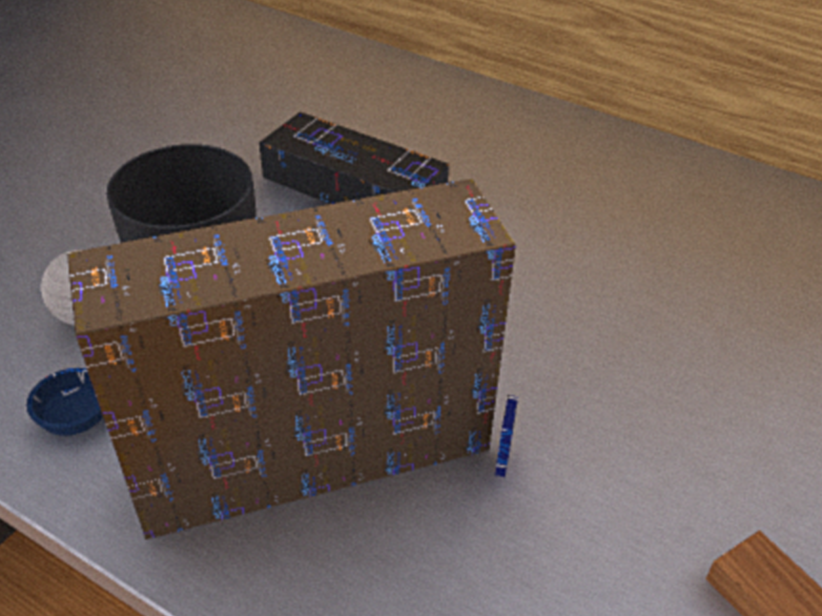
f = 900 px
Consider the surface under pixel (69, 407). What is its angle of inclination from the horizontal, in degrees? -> Roughly 0 deg.
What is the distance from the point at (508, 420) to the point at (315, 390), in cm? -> Roughly 14 cm.
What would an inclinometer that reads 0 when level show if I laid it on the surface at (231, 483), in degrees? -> Roughly 90 deg.
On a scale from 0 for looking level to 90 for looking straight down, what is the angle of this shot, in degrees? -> Roughly 43 deg.
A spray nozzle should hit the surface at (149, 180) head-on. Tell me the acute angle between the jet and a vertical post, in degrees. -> Roughly 88 deg.
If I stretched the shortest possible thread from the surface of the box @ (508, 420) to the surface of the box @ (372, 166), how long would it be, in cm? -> Roughly 25 cm.
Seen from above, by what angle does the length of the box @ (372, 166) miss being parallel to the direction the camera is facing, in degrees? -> Roughly 60 deg.
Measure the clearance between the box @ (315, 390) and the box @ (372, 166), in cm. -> Roughly 19 cm.
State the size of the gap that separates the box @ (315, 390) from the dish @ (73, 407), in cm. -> Roughly 4 cm.
